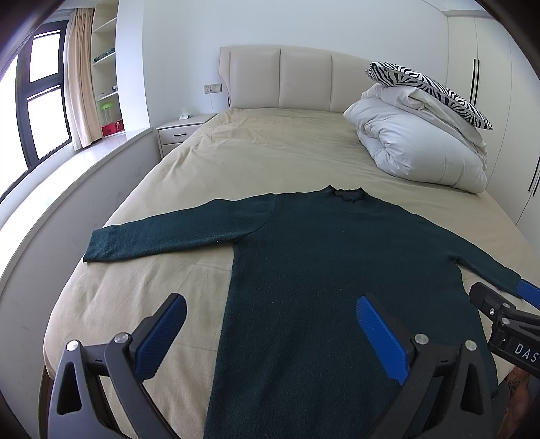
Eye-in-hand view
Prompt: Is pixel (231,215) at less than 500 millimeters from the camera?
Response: Yes

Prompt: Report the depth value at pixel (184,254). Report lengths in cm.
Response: 32.1 centimeters

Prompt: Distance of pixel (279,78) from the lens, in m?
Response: 1.354 meters

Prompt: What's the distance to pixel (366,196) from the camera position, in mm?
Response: 457 millimeters

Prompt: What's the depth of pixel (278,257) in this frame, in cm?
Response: 32.1 centimeters

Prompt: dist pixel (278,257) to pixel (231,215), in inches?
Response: 5.4 inches

